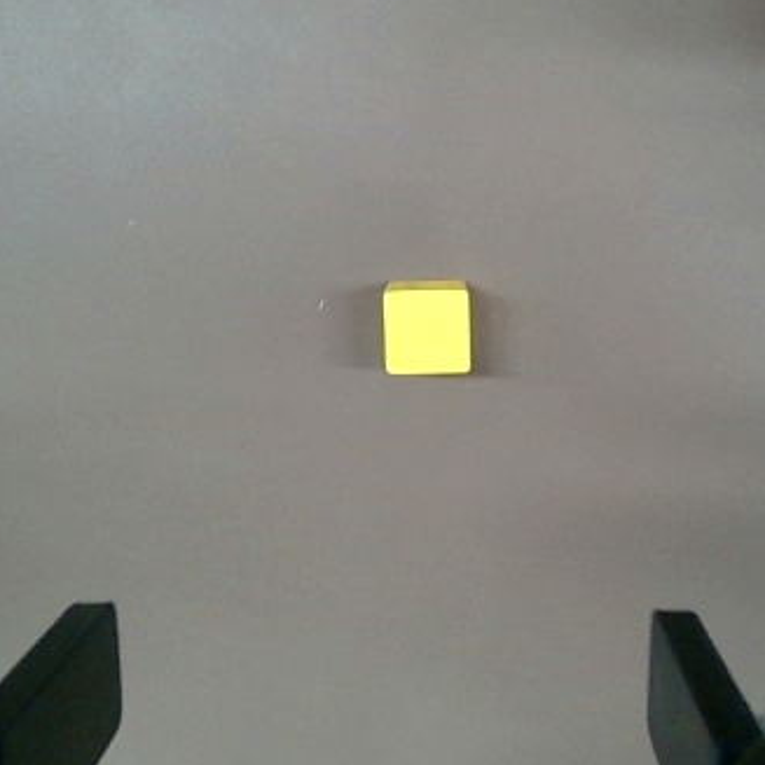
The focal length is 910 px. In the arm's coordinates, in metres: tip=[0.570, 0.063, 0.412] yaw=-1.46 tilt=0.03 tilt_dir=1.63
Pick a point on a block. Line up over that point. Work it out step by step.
Block: at (424, 328)
Where the gripper would land: (446, 333)
Offset right in the image ≈ -0.013 m
Offset up in the image ≈ 0.003 m
Image right, in the arm's axes = (cos(yaw), sin(yaw)) = (cos(-1.46), sin(-1.46)) = (0.111, -0.994)
Image up, in the arm's axes = (-sin(yaw), cos(yaw)) = (0.994, 0.111)
Move = offset right × image right + offset up × image up = -0.013 × (0.111, -0.994) + 0.003 × (0.994, 0.111) = (0.002, 0.013) m
New position = tip + move = (0.570, 0.063) + (0.002, 0.013) = (0.572, 0.076) m
Distance to move = √(0.002² + 0.013²) = 0.013 m
Lined up before the move (within 0.02 m)? 0.013 < 0.02, so yes
